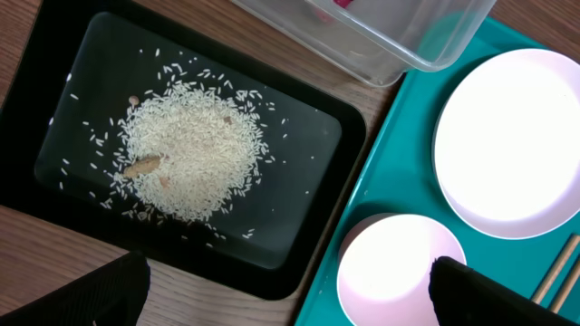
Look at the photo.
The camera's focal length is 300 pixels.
From the wrist camera's view, which side of the wooden chopstick located at (550,280) faces toward the gripper: right or left?
Answer: Left.
Suppose the picture is rotated 270 degrees clockwise. Is the wooden chopstick located at (550,280) then in the top or bottom half?
Answer: Top.
